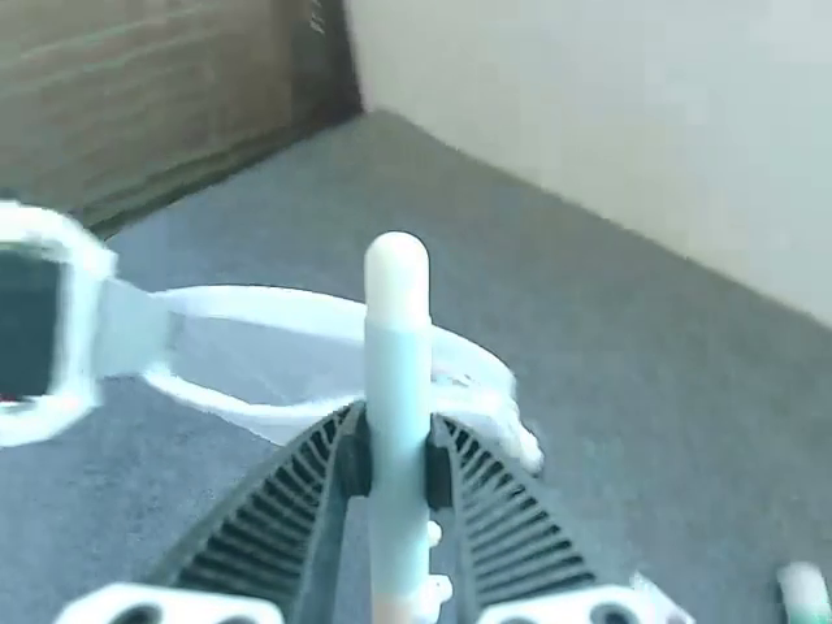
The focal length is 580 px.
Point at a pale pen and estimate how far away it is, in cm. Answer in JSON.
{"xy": [397, 365], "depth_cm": 11.9}
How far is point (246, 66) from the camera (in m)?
0.64
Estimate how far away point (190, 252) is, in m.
0.55
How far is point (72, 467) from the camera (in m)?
0.39
